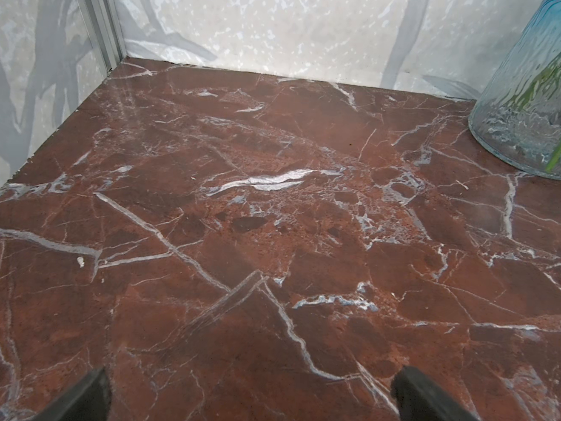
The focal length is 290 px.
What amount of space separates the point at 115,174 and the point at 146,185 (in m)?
0.03

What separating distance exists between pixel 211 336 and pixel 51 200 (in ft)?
0.56

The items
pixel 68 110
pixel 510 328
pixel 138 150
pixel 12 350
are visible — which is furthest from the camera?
pixel 68 110

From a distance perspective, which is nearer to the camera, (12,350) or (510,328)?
(12,350)

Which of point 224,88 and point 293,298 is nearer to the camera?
point 293,298

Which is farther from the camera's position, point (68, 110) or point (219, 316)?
point (68, 110)

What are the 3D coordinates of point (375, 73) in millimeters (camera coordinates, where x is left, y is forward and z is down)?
(-128, 413, -176)

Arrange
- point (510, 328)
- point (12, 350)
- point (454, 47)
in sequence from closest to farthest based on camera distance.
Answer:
1. point (12, 350)
2. point (510, 328)
3. point (454, 47)

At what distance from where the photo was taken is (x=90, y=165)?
0.794ft

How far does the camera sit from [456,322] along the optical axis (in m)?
0.19

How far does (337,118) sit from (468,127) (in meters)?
0.14

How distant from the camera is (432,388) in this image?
0.270 ft

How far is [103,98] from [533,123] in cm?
43.7

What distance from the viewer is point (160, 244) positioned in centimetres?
20.1

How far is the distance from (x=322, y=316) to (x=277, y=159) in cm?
14.6

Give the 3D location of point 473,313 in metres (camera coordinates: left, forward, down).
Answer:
(-0.126, 0.200, 0.064)

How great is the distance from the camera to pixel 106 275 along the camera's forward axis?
0.18m

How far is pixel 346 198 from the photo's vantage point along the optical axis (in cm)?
25.4

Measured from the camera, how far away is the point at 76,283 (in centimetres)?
17.5

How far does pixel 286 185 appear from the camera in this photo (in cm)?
25.5

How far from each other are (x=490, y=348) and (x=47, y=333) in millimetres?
268

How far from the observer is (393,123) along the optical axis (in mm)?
336

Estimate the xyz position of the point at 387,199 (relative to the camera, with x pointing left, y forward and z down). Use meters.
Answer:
(-0.091, 0.258, -0.008)
